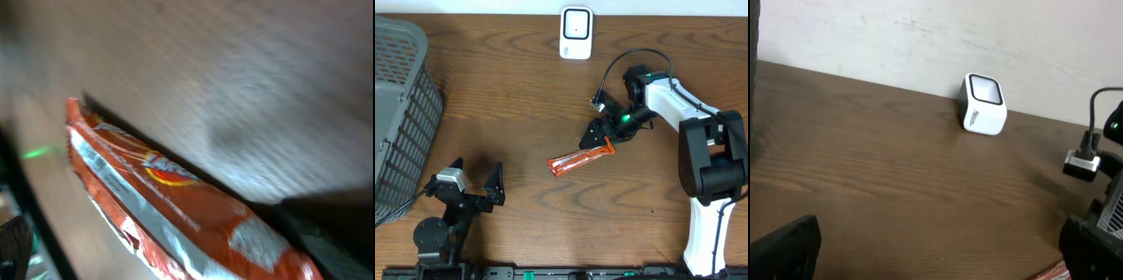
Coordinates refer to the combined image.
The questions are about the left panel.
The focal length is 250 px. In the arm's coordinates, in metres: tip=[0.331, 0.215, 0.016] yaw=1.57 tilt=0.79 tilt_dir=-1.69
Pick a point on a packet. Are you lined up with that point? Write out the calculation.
Packet: pixel (168, 194)
Where the gripper would land if lowered vertically: (171, 216)
Gap right in the picture ~ -0.008 m
Gap up in the picture ~ 0.004 m
Picture right, in the arm's axes = (cos(yaw), sin(yaw)) = (cos(1.57), sin(1.57)) = (0.001, 1.000)
Picture up, in the arm's axes = (-sin(yaw), cos(yaw)) = (-1.000, 0.001)
Move = gap right * picture right + gap up * picture up = -0.008 * (0.001, 1.000) + 0.004 * (-1.000, 0.001) = (-0.004, -0.008) m
Target = tip + move = (0.331, 0.215) + (-0.004, -0.008) = (0.327, 0.207) m
Distance to move = sqrt((-0.004)**2 + (-0.008)**2) = 0.009 m
Lined up (within 0.02 m)? 0.009 < 0.02, so yes
